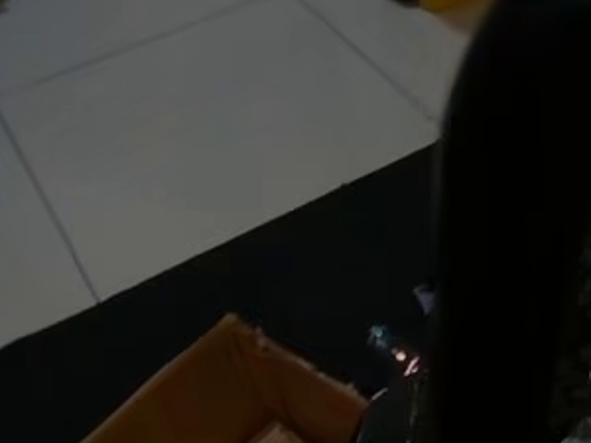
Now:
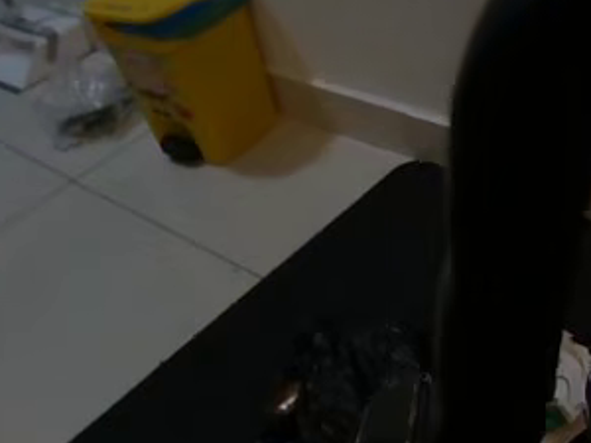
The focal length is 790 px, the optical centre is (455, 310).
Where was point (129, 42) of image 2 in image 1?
out of view
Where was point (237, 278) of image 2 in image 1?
[424, 126]
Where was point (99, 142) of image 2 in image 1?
out of view
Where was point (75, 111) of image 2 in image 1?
out of view
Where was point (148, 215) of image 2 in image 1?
[352, 42]
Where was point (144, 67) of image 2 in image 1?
out of view
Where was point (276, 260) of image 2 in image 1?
hidden
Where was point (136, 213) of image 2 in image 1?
[341, 37]
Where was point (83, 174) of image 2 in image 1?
out of view
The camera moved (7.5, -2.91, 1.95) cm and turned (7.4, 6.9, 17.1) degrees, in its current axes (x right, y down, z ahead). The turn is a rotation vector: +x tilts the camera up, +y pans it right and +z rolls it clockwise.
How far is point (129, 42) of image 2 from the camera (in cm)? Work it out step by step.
Match in image 1: out of view, so can't triangulate
Estimated depth ~ 118.9 cm
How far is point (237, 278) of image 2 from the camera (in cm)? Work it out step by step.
Match in image 1: (424, 126)
Lens distortion: small
Without the rotation = (424, 126) rotated by (-7.4, -6.9, -17.1) degrees = (293, 259)
Disparity in x = 293 - 237 = 56 px
Pixels from centre = 293 - 455 = -162 px
Depth = (focal length * move right - pixels from centre * move ahead) / disparity = (790 * 7.5 - (-162) * 1.95) / 56 = (5925 - (-315.9)) / 56 = 6240.9 / 56 = 111.4 cm
